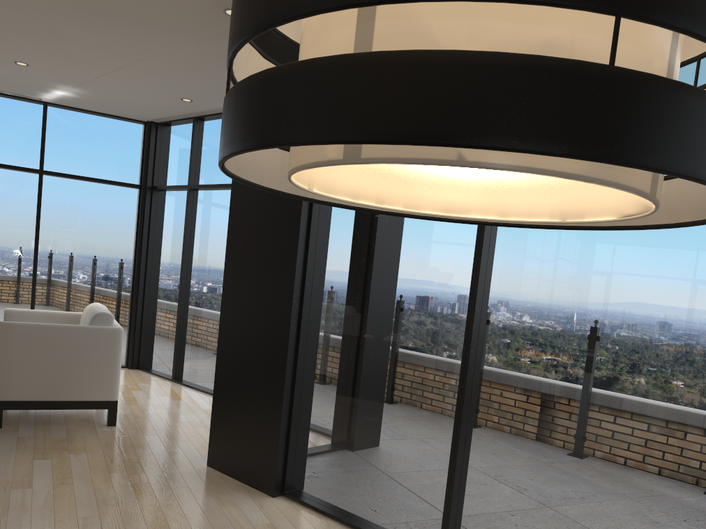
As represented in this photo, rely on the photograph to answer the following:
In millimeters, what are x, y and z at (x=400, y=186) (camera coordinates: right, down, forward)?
(50, -82, 662)

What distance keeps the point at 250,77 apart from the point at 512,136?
24 centimetres

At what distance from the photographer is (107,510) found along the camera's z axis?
9.92 ft

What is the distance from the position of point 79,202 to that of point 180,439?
11.3 feet

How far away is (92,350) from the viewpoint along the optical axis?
445 cm

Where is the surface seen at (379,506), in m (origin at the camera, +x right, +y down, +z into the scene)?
(0.13, 1.24, 3.06)

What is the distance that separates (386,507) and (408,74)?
2.92 metres

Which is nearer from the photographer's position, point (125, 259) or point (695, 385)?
point (695, 385)

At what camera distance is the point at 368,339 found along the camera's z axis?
3.20m

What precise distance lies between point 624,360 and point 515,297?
0.52 meters

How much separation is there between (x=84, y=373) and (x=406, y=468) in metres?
2.66

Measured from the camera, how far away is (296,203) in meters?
3.47

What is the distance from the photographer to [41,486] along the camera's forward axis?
3.24 m

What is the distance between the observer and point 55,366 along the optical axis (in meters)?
4.34

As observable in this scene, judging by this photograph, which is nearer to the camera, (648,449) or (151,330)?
(648,449)

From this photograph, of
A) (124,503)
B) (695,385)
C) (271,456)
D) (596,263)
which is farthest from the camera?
(271,456)

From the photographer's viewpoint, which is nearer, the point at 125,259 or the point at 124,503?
the point at 124,503

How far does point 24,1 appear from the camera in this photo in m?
3.86

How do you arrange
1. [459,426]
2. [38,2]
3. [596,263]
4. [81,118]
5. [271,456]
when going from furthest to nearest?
[81,118] → [38,2] → [271,456] → [459,426] → [596,263]

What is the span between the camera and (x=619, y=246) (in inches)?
94.5

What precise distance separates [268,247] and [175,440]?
1731 mm

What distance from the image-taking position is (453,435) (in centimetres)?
275

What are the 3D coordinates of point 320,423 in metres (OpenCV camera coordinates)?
(-0.18, 0.89, 3.38)
